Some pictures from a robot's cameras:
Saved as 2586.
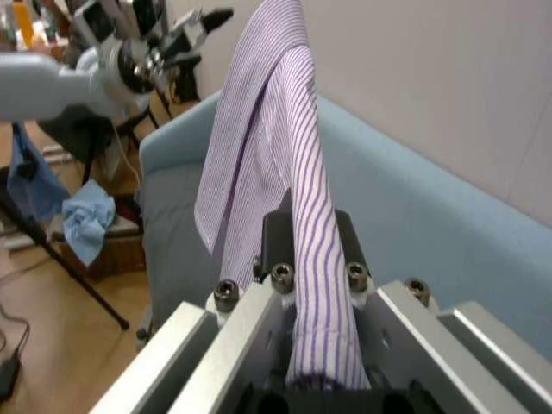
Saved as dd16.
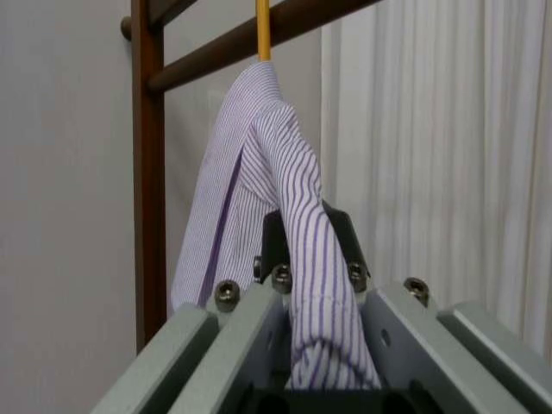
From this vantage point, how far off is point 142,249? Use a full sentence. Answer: From the viewpoint of this photo, point 142,249 is 407 millimeters away.
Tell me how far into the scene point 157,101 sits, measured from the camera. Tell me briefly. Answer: Point 157,101 appears at a camera distance of 425 millimeters.
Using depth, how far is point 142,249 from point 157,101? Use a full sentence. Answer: Measured point to point, point 142,249 and point 157,101 are 169 millimeters apart.
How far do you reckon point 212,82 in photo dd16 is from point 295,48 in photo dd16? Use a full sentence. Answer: The Euclidean distance from point 212,82 in photo dd16 to point 295,48 in photo dd16 measures 243 millimeters.
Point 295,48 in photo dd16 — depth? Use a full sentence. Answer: The distance between the camera and point 295,48 in photo dd16 comes out to 708 millimeters.
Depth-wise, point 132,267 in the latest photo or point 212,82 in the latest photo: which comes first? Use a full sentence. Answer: Of point 132,267 in the latest photo and point 212,82 in the latest photo, nearest the camera position is point 132,267 in the latest photo.
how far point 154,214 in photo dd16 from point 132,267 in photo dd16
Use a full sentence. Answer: The actual distance between point 154,214 in photo dd16 and point 132,267 in photo dd16 is close to 122 millimeters.
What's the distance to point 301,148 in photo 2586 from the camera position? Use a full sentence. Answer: The camera sees point 301,148 in photo 2586 at a depth of 132 millimeters.
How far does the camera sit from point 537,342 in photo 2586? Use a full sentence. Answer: Along the camera's viewing axis, point 537,342 in photo 2586 is 518 millimeters out.
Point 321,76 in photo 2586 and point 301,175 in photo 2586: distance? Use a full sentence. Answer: As the crow flies, point 321,76 in photo 2586 to point 301,175 in photo 2586 is 1048 millimeters.
